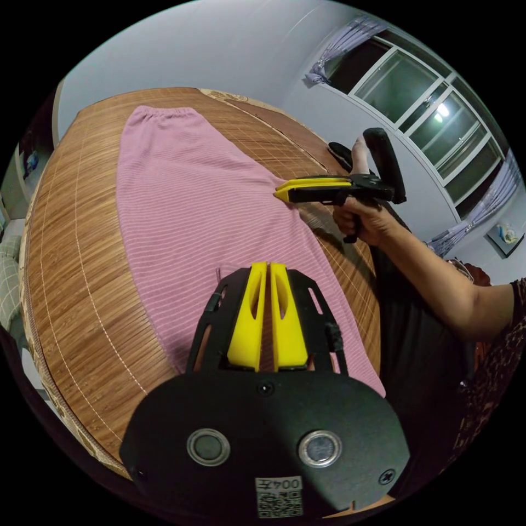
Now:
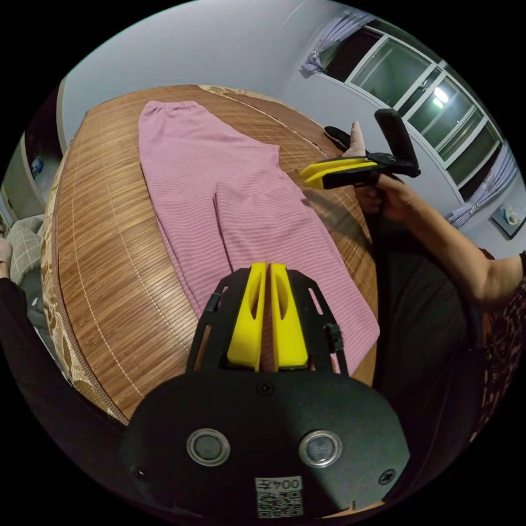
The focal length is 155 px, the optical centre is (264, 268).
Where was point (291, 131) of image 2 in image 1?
[299, 149]
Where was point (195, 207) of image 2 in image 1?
[196, 291]
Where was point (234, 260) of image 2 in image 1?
hidden
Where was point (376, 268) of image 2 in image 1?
[383, 317]
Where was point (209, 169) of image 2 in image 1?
[210, 218]
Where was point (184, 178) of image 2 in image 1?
[177, 237]
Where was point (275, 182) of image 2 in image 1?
[293, 235]
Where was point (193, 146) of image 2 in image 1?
[188, 175]
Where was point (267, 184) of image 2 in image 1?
[284, 239]
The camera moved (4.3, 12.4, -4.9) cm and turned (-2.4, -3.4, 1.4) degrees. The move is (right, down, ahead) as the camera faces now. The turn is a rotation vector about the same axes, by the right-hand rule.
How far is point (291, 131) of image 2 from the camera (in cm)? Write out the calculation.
Same point in image 1: (299, 149)
Lens distortion: too large to triangulate
Estimated depth ≈ 64.1 cm
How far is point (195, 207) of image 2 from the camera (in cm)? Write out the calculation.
Same point in image 1: (196, 291)
Lens distortion: too large to triangulate
Estimated depth ≈ 23.4 cm
